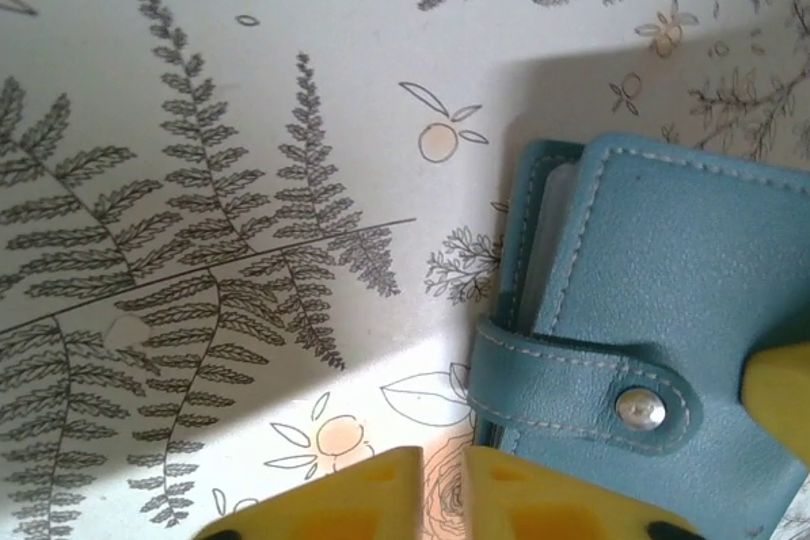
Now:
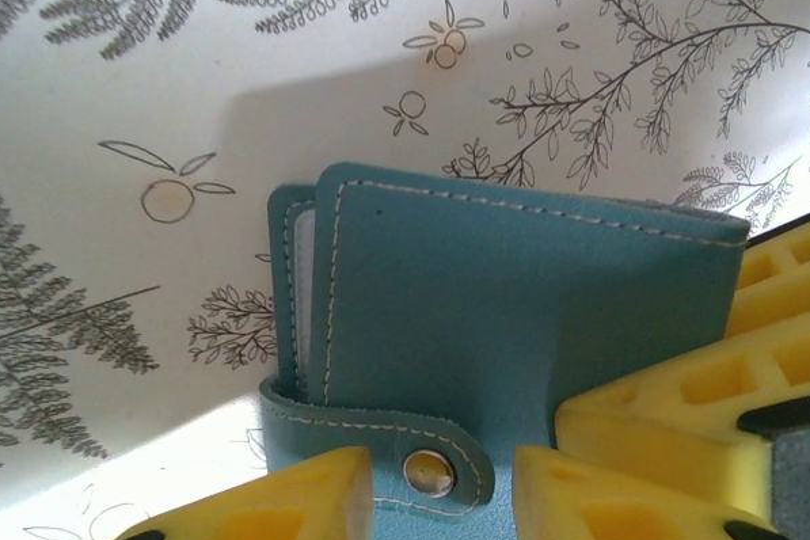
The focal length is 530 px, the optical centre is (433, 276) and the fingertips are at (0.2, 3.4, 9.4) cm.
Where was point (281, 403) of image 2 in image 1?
[508, 336]
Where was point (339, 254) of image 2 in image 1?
[593, 212]
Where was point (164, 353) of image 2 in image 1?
[406, 281]
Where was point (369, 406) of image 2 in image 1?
[594, 345]
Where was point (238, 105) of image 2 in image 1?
[506, 66]
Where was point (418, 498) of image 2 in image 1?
[620, 431]
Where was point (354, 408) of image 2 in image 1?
[581, 346]
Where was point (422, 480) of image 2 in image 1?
[631, 415]
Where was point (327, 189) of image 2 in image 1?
[594, 154]
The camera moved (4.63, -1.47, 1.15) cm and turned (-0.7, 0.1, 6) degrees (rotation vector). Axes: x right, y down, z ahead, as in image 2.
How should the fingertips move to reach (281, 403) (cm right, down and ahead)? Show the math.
Same point in image 1: (508, 336)
Lens distortion: small
With the camera's turn undone = (508, 336) rotated by (0.7, -0.1, -6) degrees = (512, 321)
Parallax in x = 512 − 281 = 231 px
Pixels from centre = 512 − 433 = 79 px
Depth = (focal length × move right − pixels from centre × move ahead) / parallax = (530 × 4.63 − 79 × 1.15) / 231 = (2453.9 − 90.85) / 231 = 2363.05 / 231 = 10.2 cm
Right of the camera = (x − centre x) × depth / focal length = (281 − 433) × 10.2 / 530 = -2.9 cm
Down from the camera = (y − centre y) × depth / focal length = (403 − 276) × 10.2 / 530 = 2.4 cm
From the fingertips = (right, down, depth) − fingertips = (-2.9, 2.4, 10.2) − (0.2, 3.4, 9.4) = (-3.1, -1.0, 0.8) cm
If I closed now, would that point be between the fingertips? maybe
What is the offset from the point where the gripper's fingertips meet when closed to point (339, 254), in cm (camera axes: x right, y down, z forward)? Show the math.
Same point in image 1: (593, 212)
Lens distortion: small
With the camera's turn undone = (593, 212) rotated by (0.7, -0.1, -6) degrees = (584, 189)
Parallax in x = 584 − 339 = 245 px
Pixels from centre = 584 − 433 = 151 px
Depth = (focal length × move right − pixels from centre × move ahead) / parallax = (530 × 4.63 − 151 × 1.15) / 245 = (2453.9 − 173.65) / 245 = 2280.25 / 245 = 9.3 cm
Right of the camera = (x − centre x) × depth / focal length = (339 − 433) × 9.3 / 530 = -1.6 cm
Down from the camera = (y − centre y) × depth / focal length = (254 − 276) × 9.3 / 530 = -0.4 cm
From the fingertips = (right, down, depth) − fingertips = (-1.6, -0.4, 9.3) − (0.2, 3.4, 9.4) = (-1.8, -3.8, -0.1) cm
If I closed now, would that point be between the fingertips? no
